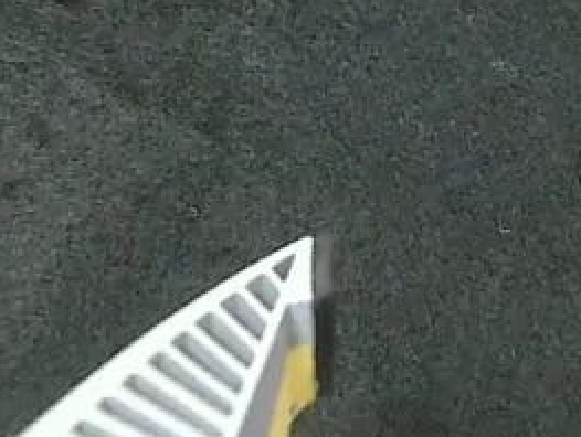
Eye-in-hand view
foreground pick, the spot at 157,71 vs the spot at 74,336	the spot at 74,336
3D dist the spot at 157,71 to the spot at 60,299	5.6 cm
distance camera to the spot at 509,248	22.0 cm
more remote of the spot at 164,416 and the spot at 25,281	the spot at 25,281
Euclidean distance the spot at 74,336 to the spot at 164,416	9.9 cm
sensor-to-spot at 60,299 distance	19.7 cm
